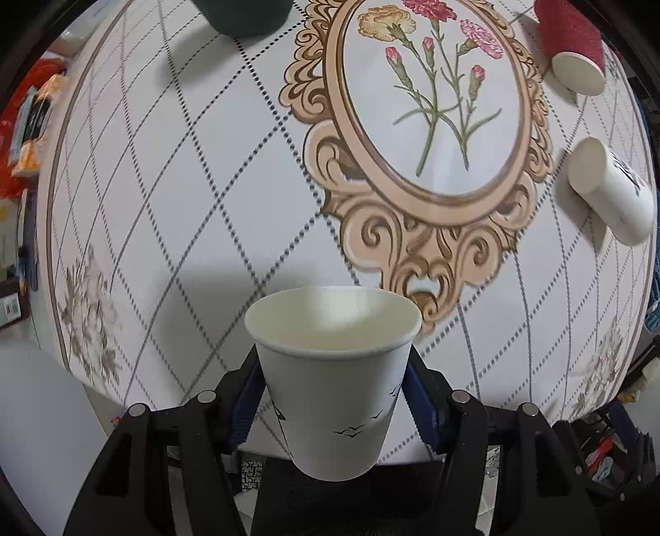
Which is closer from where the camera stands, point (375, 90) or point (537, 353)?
point (375, 90)

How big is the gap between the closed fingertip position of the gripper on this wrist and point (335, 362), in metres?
0.061

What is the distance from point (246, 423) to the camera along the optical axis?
0.074m

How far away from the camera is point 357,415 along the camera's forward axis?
0.263ft

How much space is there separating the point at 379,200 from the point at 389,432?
0.179m

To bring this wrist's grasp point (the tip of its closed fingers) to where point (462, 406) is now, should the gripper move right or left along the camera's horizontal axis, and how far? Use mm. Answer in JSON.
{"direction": "right", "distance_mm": 42}

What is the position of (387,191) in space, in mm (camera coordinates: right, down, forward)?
(34, -54, 144)

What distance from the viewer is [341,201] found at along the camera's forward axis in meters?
0.146

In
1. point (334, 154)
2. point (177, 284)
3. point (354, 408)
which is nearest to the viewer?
point (354, 408)

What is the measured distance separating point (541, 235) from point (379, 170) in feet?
0.447

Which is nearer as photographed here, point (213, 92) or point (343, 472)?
point (343, 472)

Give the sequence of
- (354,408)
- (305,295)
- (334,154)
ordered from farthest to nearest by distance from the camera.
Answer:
(334,154) → (305,295) → (354,408)

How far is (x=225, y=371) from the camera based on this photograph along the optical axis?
0.569ft

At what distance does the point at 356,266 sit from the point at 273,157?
8.6cm

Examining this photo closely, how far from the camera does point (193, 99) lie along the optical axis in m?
0.131

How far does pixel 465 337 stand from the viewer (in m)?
0.161

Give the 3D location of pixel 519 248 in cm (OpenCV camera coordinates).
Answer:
(13.7, -2.3, 14.7)

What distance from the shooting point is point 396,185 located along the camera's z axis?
0.143 meters

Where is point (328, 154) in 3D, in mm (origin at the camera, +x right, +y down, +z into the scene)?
(-1, -76, 140)

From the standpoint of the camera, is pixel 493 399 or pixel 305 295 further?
pixel 493 399

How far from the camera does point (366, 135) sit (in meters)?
0.137

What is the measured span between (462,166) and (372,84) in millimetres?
80

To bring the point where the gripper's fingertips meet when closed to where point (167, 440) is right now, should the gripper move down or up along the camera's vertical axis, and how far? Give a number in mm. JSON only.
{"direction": "down", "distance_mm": 18}

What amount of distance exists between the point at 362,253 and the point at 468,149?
0.339 ft

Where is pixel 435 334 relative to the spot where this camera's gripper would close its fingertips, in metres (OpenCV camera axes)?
(0.072, 0.002, 0.031)

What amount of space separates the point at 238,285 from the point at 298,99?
0.130 m

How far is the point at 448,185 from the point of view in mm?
141
